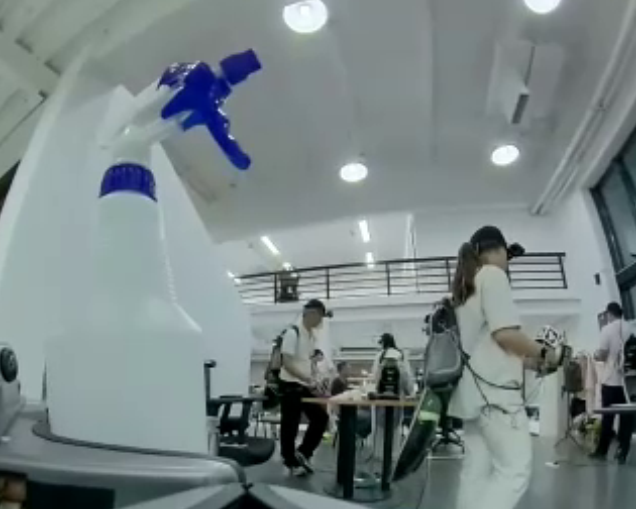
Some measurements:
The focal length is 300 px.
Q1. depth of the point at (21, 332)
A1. Around 0.74 m.

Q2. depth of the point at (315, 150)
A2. Around 6.23 m.

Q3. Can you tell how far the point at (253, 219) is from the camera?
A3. Around 7.86 m.

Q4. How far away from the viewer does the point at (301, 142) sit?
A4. Around 6.05 m.

